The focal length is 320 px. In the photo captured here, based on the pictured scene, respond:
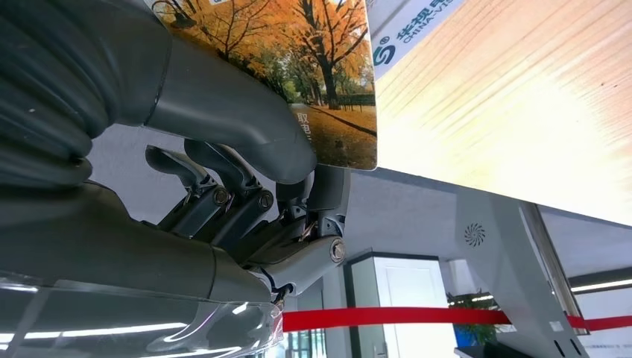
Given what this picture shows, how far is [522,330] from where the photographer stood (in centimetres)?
107.0

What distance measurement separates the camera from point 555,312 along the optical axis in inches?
43.13

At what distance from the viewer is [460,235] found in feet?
4.475

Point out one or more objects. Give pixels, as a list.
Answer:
- card (313, 89)
